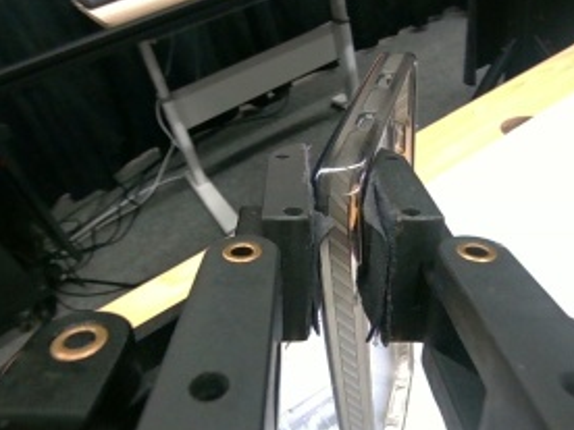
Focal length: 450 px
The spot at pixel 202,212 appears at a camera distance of 168 cm.
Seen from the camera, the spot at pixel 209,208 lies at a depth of 165 cm.
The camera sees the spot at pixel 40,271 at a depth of 143 cm.
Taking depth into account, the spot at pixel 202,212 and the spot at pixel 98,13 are 76 cm apart.
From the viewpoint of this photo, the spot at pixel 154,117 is 199 cm away.
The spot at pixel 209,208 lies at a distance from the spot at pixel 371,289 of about 159 cm.
